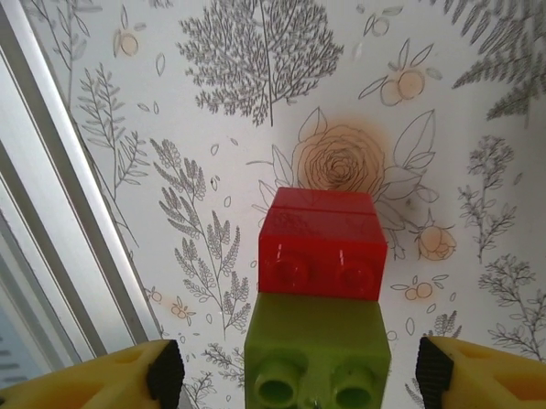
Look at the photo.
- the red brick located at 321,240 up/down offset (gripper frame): up by 2.9 cm
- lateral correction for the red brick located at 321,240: right by 0.5 cm
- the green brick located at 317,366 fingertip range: 1.2 cm
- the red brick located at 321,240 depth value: 9.0 cm
